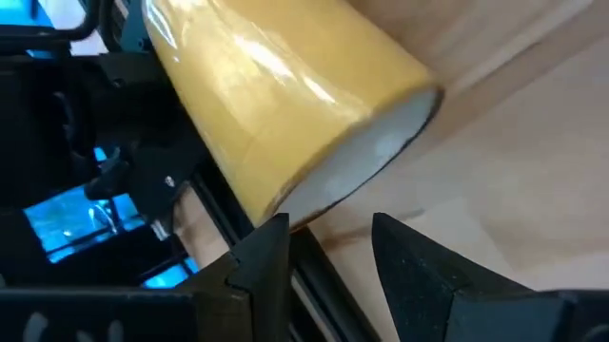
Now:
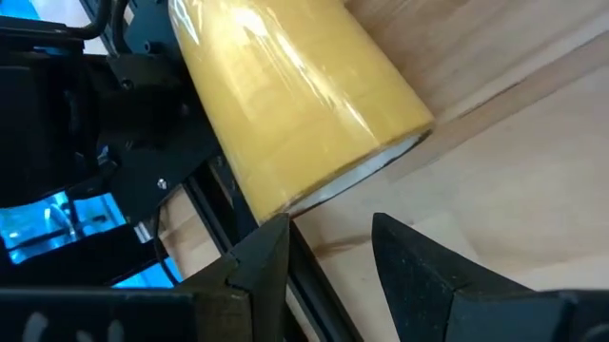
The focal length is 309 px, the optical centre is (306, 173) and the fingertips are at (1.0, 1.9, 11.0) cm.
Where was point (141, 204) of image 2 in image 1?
[154, 202]
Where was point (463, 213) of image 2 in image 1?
[478, 198]
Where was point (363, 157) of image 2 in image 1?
[346, 135]
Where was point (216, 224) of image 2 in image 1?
[224, 220]
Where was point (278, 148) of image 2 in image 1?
[256, 138]
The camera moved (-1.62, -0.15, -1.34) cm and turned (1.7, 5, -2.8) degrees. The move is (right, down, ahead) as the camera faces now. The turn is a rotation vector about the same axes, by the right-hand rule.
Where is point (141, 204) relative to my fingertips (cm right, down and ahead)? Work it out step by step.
Same point in image 1: (154, 202)
Lens distortion: small
With the camera's turn undone = (154, 202) rotated by (-1.7, -5, 2.8) degrees = (117, 204)
Disparity in x = 117 - 141 = -24 px
Pixels from centre = 117 - 306 = -189 px
Depth = (focal length * move right - pixels from centre * move ahead) / disparity = (309 * (-1.62) - (-189) * (-1.34)) / (-24) = (-500.58 - 253.26) / (-24) = -753.84 / (-24) = 31.4 cm
Right of the camera = (x - centre x) * depth / focal length = (141 - 306) * 31.4 / 309 = -16.8 cm
Down from the camera = (y - centre y) * depth / focal length = (204 - 173) * 31.4 / 309 = 3.2 cm
From the fingertips = (right, down, depth) - fingertips = (-16.8, 3.2, 31.4) - (1.0, 1.9, 11.0) = (-17.8, 1.3, 20.4) cm
Between the fingers? no
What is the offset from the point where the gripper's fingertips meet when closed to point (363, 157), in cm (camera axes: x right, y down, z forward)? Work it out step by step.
Same point in image 1: (346, 135)
Lens distortion: small
With the camera's turn undone = (346, 135) rotated by (-1.7, -5, 2.8) degrees = (320, 146)
Disparity in x = 320 - 363 = -43 px
Pixels from centre = 320 - 306 = 14 px
Depth = (focal length * move right - pixels from centre * move ahead) / disparity = (309 * (-1.62) - 14 * (-1.34)) / (-43) = (-500.58 - (-18.76)) / (-43) = -481.82 / (-43) = 11.2 cm
Right of the camera = (x - centre x) * depth / focal length = (363 - 306) * 11.2 / 309 = 2.1 cm
Down from the camera = (y - centre y) * depth / focal length = (157 - 173) * 11.2 / 309 = -0.6 cm
From the fingertips = (right, down, depth) - fingertips = (2.1, -0.6, 11.2) - (1.0, 1.9, 11.0) = (1.1, -2.5, 0.2) cm
Between the fingers? no
